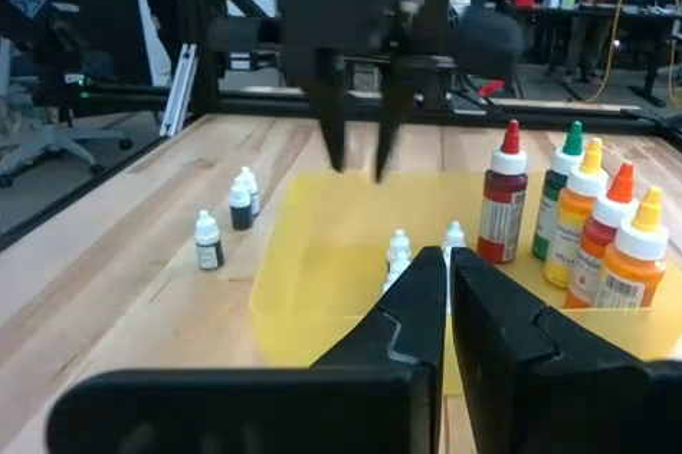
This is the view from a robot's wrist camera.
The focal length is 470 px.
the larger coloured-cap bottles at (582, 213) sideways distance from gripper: Right 11.4 centimeters.
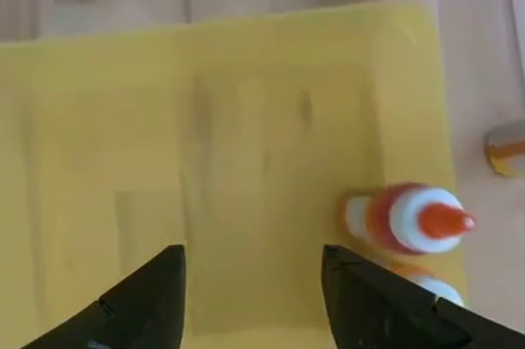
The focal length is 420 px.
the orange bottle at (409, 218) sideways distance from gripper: Right 6.8 centimeters.
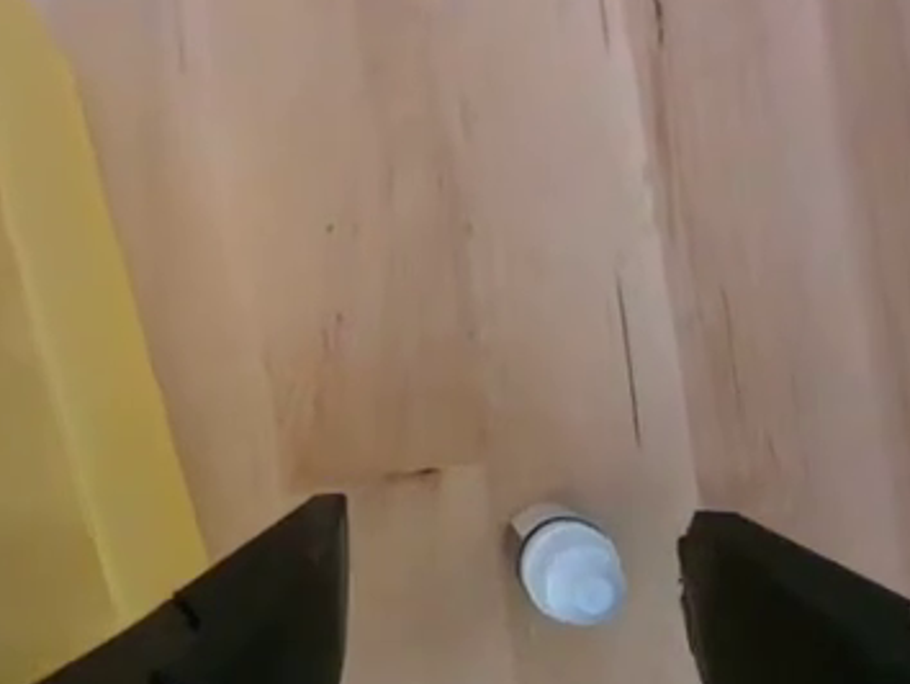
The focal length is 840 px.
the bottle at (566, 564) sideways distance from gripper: Right 1.0 centimeters.
